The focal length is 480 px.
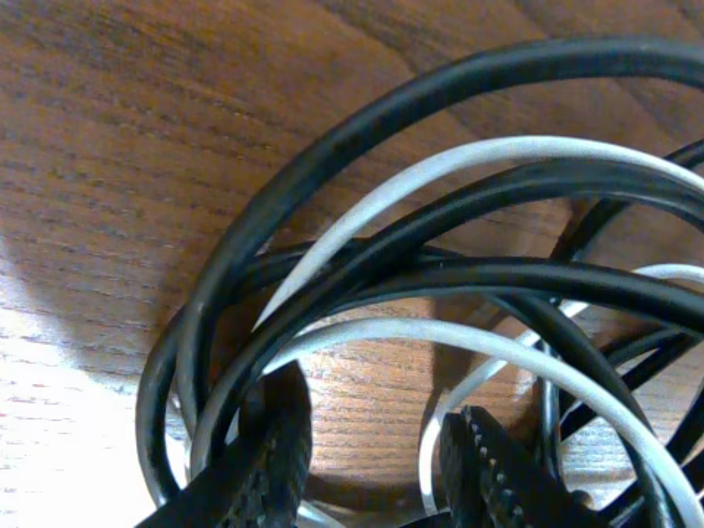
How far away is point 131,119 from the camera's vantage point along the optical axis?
0.207 ft

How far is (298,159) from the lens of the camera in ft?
0.229

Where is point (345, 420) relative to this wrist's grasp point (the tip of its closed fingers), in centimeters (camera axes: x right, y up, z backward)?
(-0.5, 0.1, -0.4)

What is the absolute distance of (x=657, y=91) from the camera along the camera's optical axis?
0.083 metres

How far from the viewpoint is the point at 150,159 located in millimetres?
66

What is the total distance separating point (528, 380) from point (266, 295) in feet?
0.225

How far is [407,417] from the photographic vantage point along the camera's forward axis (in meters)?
0.104

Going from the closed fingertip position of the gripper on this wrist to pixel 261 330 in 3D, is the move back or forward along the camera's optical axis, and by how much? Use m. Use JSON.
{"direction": "back", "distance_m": 0.020}

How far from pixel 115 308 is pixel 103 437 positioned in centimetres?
2.8

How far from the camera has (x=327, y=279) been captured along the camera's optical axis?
7.3cm

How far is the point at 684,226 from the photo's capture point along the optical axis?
101mm

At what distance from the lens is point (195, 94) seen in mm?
64

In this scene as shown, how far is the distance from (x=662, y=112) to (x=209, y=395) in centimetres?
9.5

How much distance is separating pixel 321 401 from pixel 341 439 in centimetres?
1.3

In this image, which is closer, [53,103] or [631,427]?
[53,103]

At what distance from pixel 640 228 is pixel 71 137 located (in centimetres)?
10.4

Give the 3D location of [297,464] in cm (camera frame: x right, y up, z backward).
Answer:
(-0.8, -2.9, -7.0)

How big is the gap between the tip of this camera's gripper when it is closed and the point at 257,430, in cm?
2.6

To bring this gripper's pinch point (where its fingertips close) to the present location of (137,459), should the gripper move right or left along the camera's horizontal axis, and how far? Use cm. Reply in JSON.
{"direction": "left", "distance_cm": 4.4}

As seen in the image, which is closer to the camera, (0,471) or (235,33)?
(235,33)

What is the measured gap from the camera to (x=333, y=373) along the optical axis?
0.092m

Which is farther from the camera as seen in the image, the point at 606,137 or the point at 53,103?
the point at 606,137

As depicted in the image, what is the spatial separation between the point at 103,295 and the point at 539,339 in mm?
80

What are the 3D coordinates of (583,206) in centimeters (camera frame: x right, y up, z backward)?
(4.5, 1.1, -9.1)

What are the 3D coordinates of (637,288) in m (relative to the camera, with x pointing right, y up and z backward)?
(0.040, -0.003, -0.064)
